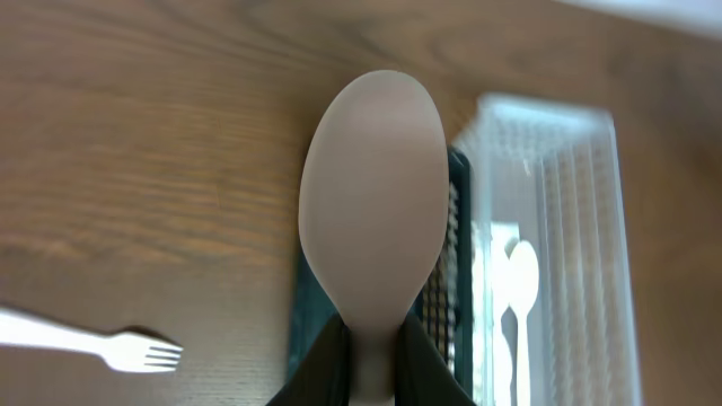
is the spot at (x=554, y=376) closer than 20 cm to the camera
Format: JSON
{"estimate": false}

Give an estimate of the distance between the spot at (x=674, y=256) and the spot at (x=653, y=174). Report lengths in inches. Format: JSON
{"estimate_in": 3.9}

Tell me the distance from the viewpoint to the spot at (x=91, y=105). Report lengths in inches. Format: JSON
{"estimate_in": 12.4}

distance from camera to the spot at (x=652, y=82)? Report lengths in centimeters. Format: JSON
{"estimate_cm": 46.0}

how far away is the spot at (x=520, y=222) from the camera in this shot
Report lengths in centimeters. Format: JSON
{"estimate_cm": 37.5}

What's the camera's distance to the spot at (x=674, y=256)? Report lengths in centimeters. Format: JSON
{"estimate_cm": 41.7}

